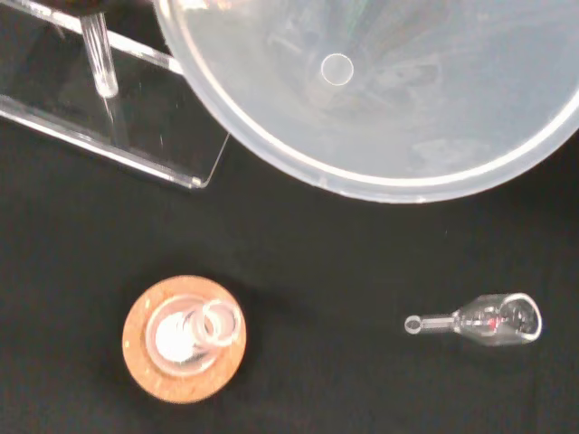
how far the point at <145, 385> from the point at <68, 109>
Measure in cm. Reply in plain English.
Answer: Close to 21.6 centimeters.
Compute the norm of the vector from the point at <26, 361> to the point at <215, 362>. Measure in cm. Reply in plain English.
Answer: It's about 12.2 centimeters.
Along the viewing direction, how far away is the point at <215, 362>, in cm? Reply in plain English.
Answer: That's 36.0 centimeters.
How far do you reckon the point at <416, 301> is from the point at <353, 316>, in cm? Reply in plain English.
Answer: Estimated: 5.2 centimeters.
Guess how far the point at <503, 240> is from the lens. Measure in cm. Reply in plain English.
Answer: Looks like 45.5 centimeters.
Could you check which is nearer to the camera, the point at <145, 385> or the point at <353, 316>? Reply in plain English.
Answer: That's the point at <145, 385>.
